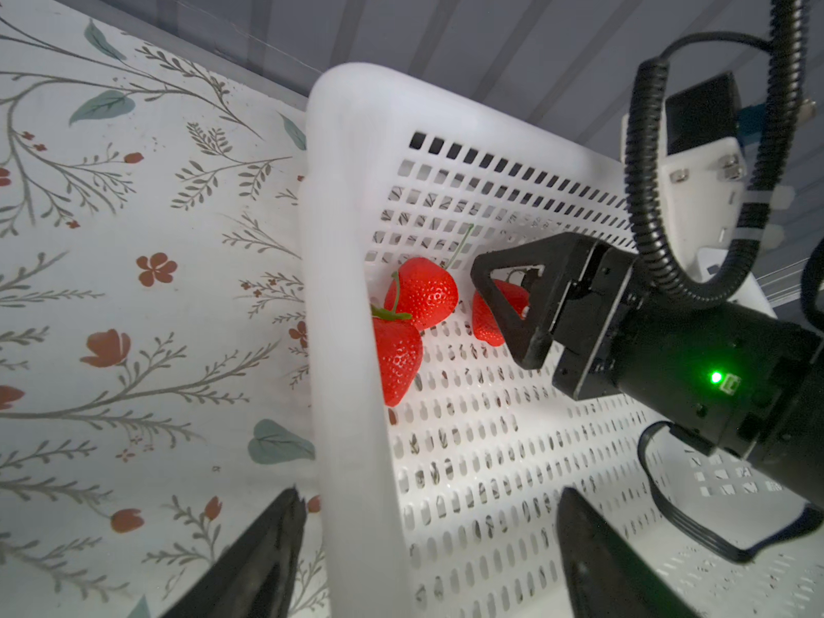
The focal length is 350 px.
Prompt: Advance the TCP 6 cm along its approach direction: would it remain short of the floral table cover at (124, 417)? Write 1 for yes and 0 for no.
Response: 0

Prompt: Would the tool's pointing direction hit within 4 cm of the white basket at (443, 481)? Write 1 for yes and 0 for no.
Response: 0

Prompt: How big is the gap between the gripper tips and the strawberry at (429, 292)? Tell me briefly.
Response: I'd put it at 10.6 cm.

Prompt: State whether the floral table cover at (124, 417) appears left or right of the gripper. Tell me briefly.
Response: Confirmed: left.

Prompt: fingertips to the white basket at (443, 481), forward component along the approach axis only? Tell me briefly.
Response: Estimated 6.9 cm.

